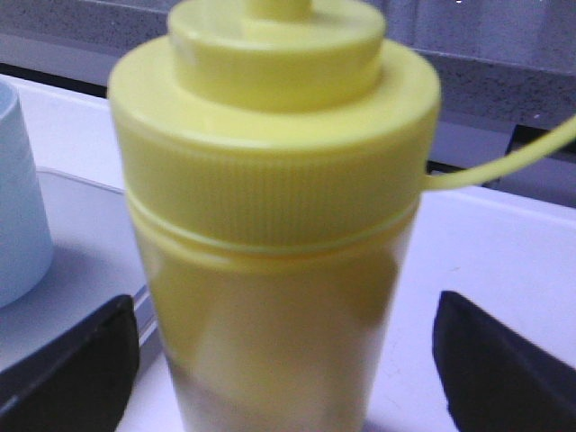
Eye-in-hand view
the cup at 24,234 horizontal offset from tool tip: Left 113 millimeters.
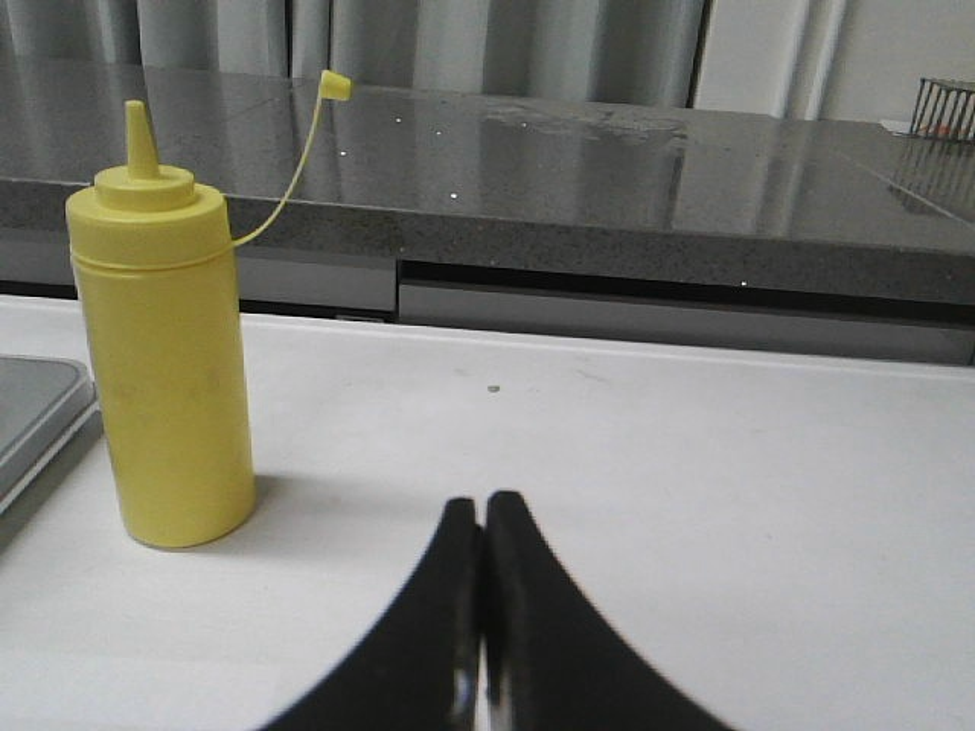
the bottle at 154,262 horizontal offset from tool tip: Left 132 millimeters.
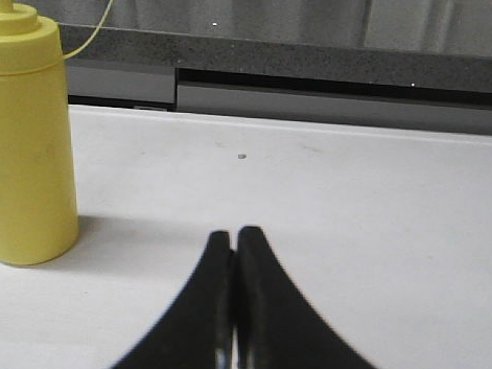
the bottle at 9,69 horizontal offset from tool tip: Left 133 millimeters.
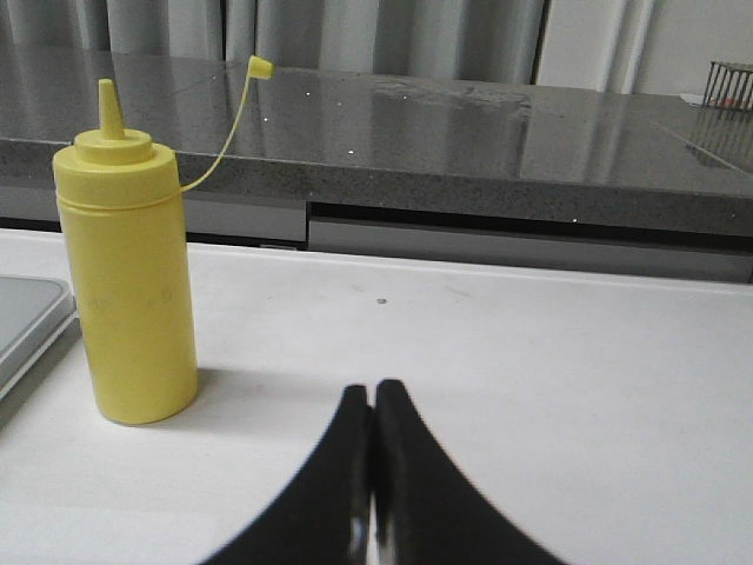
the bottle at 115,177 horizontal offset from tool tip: Left 132 millimeters.
